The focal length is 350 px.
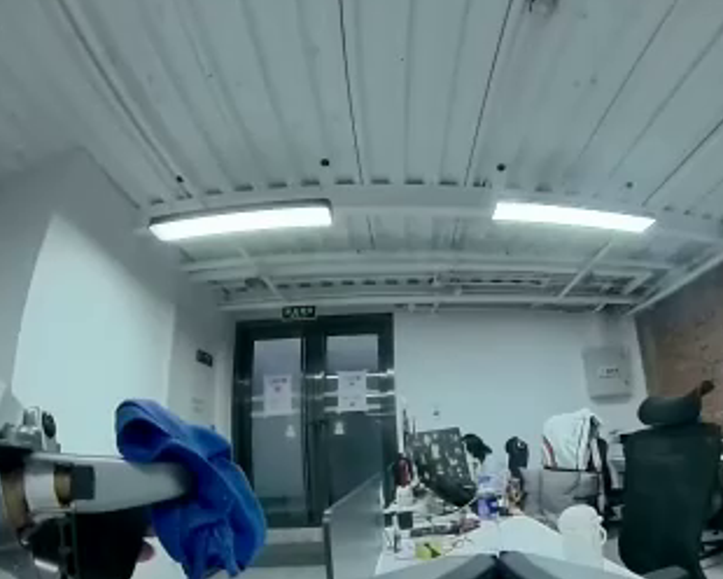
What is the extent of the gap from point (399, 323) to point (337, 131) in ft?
7.831

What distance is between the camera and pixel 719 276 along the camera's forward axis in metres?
2.229

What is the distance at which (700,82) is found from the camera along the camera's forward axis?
135.1 centimetres

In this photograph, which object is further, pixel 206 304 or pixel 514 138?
pixel 206 304

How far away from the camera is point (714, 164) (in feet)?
5.830

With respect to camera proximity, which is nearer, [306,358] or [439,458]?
[439,458]

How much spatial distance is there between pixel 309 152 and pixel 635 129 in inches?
81.21

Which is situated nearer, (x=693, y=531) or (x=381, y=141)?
(x=693, y=531)

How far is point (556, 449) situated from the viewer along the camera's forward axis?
1.893m

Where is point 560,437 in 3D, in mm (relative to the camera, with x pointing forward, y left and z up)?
(1894, -1255, -939)

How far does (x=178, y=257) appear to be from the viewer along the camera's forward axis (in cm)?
341.4

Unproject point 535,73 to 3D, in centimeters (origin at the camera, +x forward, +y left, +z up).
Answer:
(168.6, -80.9, 120.2)

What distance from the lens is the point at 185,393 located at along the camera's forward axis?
131.23 inches

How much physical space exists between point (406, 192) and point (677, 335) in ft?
10.194

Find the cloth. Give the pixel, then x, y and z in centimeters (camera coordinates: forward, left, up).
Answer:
[225,519], at (21.0, 9.9, -14.0)

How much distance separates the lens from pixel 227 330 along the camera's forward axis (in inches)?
170.33

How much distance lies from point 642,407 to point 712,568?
69.19 inches

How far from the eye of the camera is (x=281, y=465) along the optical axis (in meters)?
3.813
